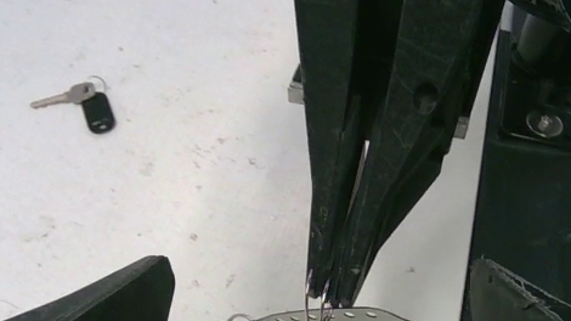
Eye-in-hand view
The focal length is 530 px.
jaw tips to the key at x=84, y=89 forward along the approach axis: 11.1in.
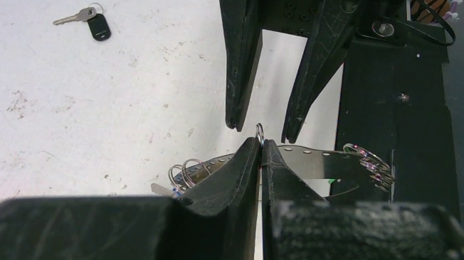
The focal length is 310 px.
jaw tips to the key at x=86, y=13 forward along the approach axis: 10.6in.
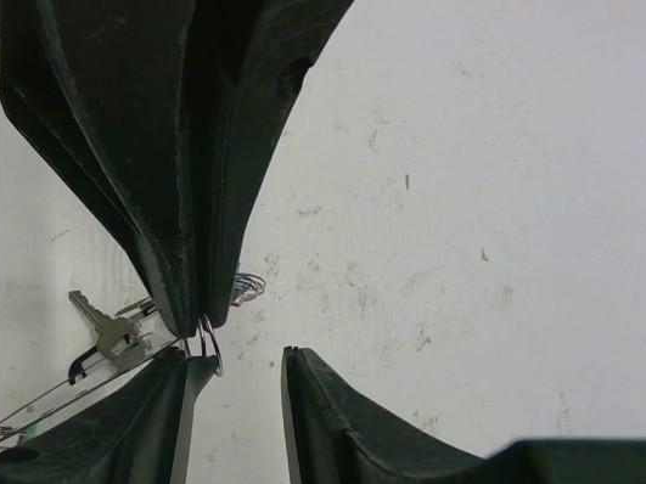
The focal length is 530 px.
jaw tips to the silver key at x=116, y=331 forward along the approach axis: 4.2in.
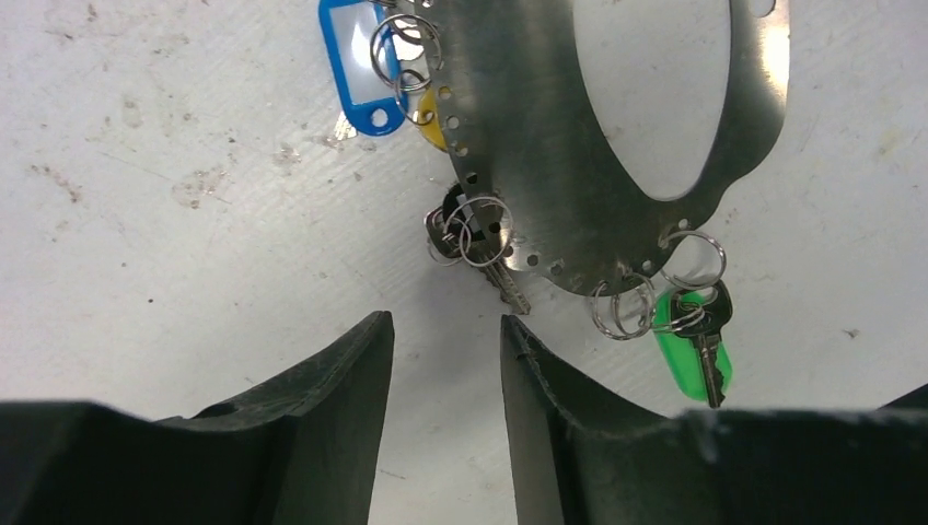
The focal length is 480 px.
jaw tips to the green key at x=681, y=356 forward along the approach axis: 0.3in.
